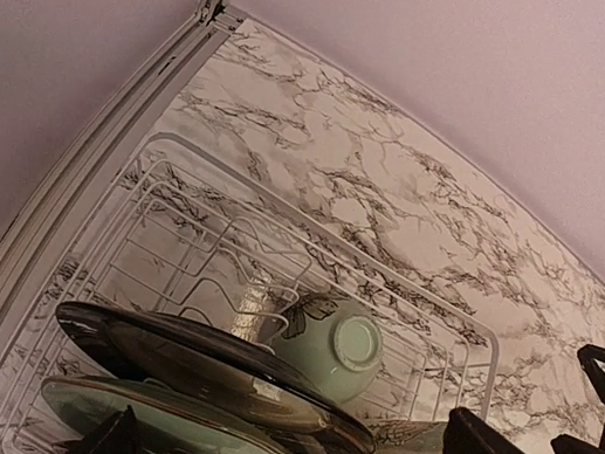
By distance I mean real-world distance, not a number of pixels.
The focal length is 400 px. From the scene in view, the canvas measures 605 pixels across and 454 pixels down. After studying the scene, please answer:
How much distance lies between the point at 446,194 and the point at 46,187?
56.7 centimetres

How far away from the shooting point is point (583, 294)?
730 millimetres

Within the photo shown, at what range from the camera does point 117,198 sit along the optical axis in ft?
1.25

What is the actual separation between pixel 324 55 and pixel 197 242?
1.325 ft

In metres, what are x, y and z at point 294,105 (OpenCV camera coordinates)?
(-0.011, -0.170, 0.537)

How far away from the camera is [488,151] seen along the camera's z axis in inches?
26.31

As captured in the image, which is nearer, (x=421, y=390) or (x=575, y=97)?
(x=421, y=390)

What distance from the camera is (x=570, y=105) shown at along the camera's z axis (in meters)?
0.53

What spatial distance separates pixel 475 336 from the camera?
0.53m

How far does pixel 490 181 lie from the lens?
2.264ft

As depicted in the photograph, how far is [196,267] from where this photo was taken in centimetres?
39.1

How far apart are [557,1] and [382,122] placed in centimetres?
33.5

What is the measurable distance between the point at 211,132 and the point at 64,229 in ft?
0.68

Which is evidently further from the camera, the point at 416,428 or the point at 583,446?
the point at 416,428

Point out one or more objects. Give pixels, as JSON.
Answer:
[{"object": "plates", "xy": [210, 376]}]

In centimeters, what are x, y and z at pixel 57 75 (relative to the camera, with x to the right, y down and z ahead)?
(-22.8, -14.3, 30.2)

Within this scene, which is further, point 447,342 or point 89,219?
point 447,342

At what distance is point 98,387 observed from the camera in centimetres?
16.7
